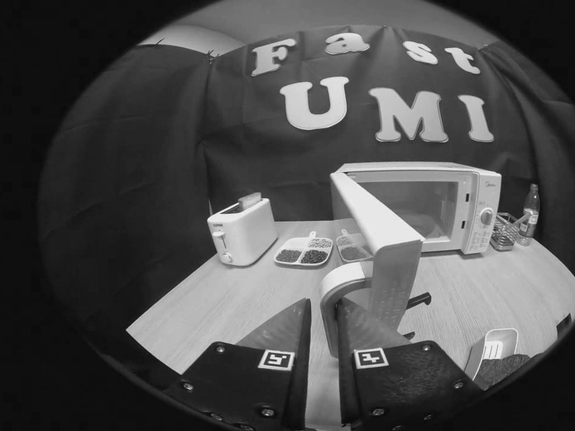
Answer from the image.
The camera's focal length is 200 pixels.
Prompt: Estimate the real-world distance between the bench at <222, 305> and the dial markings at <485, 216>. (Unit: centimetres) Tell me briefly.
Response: That's roughly 63.8 centimeters.

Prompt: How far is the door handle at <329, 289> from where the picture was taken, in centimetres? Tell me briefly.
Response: About 11.9 centimeters from the camera.

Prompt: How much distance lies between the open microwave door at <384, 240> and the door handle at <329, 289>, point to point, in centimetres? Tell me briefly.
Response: Around 5.3 centimeters, point to point.

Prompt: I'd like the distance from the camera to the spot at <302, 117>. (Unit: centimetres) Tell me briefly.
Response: 76.3 centimeters.

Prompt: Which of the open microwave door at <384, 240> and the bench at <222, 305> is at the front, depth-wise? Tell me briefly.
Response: The open microwave door is closest.

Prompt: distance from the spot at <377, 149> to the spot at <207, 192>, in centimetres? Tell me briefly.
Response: approx 82.3 centimeters

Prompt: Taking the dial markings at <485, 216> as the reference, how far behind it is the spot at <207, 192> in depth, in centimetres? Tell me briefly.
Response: Estimated 67.2 centimeters.

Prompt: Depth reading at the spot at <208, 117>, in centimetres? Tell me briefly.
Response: About 83.1 centimeters from the camera.

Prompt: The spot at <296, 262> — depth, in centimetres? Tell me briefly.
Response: About 49.7 centimeters from the camera.

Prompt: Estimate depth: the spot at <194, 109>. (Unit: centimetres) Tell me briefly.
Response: Approximately 76.0 centimeters.

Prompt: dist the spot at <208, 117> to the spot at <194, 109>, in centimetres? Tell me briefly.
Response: I'd say 9.9 centimeters.

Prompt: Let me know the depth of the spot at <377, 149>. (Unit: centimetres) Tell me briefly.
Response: 71.1 centimeters.

